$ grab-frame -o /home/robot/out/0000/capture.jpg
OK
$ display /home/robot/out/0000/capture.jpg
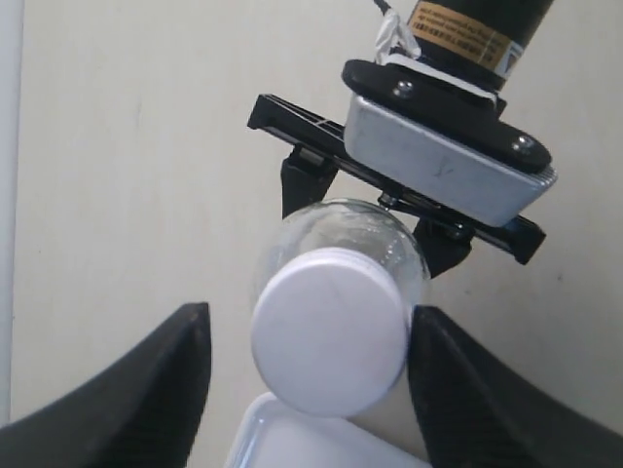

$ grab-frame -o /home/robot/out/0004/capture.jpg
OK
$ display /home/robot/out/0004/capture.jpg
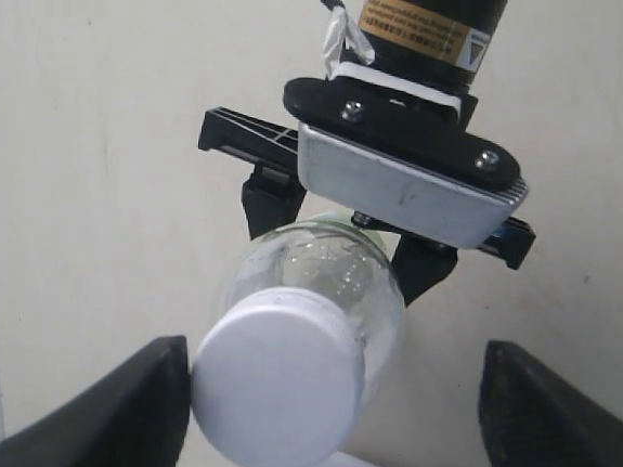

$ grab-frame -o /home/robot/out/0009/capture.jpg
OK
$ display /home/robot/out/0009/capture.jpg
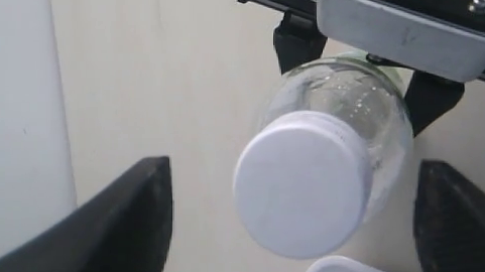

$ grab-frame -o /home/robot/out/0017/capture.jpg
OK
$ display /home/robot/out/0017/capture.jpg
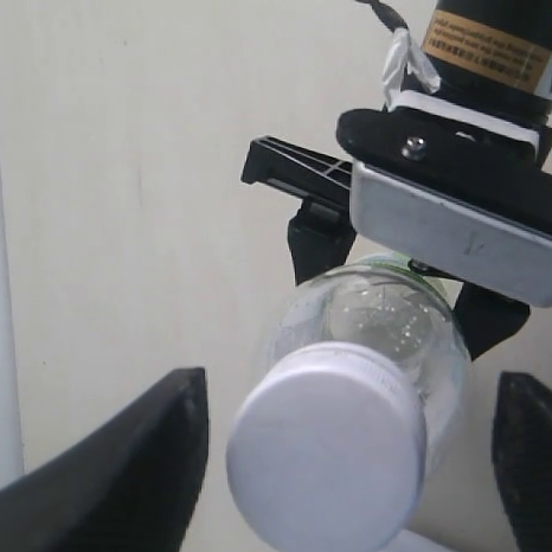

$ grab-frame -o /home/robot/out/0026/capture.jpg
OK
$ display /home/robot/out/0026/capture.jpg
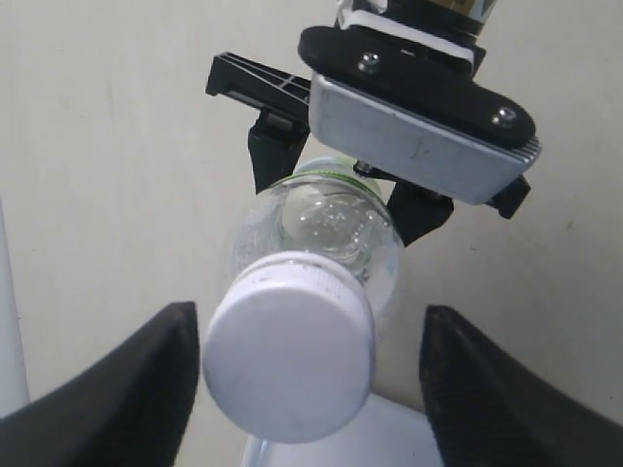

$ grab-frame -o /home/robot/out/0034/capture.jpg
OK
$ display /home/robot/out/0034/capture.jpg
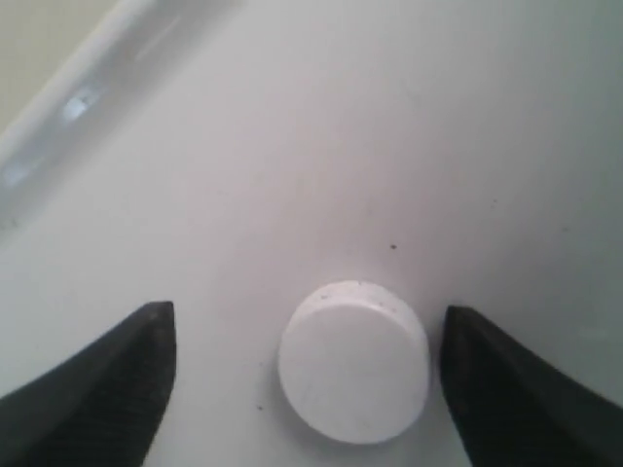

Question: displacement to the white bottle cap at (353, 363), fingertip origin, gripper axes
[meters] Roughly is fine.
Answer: right: 0.01 m / down: 0.01 m / forward: 0.00 m

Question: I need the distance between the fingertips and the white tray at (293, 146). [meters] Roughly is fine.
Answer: 0.05 m

